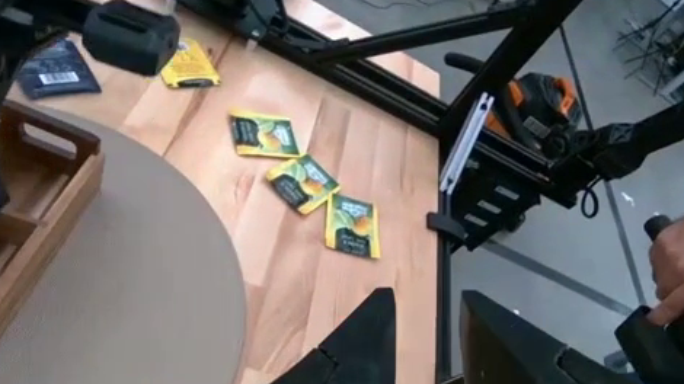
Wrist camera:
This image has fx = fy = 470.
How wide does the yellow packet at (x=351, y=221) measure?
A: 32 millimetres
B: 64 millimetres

B

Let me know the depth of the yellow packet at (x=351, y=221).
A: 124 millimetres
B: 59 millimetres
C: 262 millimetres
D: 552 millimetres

D

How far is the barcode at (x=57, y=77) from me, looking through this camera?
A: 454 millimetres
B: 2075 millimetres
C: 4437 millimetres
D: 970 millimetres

A

